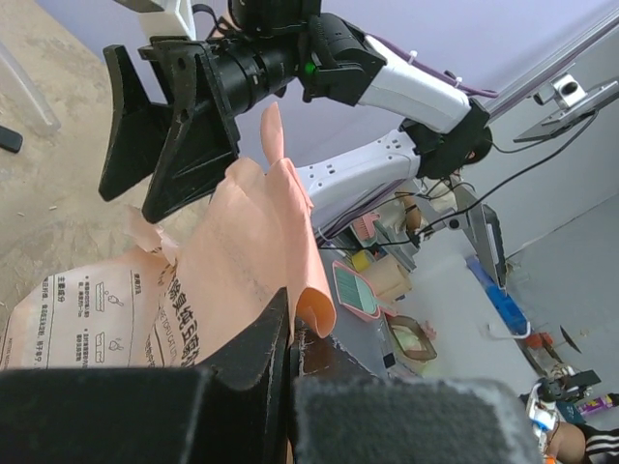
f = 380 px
Input: Okay, the spot at pixel [574, 99] versus the spot at pixel [570, 351]: which one's closer to the camera?
Output: the spot at pixel [574, 99]
Input: Can you tell how far the spot at pixel [578, 72] is from the camera in centimeters?
Output: 102.5 cm
Input: Which of these two is further from the camera: the spot at pixel [39, 267], the spot at pixel [238, 374]?
Output: the spot at pixel [39, 267]
Input: closer to camera: the spot at pixel [262, 14] or the spot at pixel [447, 282]?
Output: the spot at pixel [262, 14]
Input: Determine the distance from the spot at pixel [574, 99] to the spot at pixel [570, 351]. I need it in centimeters.
Output: 213.2 cm
Input: What distance separates the spot at pixel [447, 282] from the spot at pixel [578, 72] in centimeters?
Output: 219.6 cm
Input: How far do you reckon the spot at pixel [262, 14] is from the spot at pixel [238, 374] in centimeters?
Output: 30.4 cm
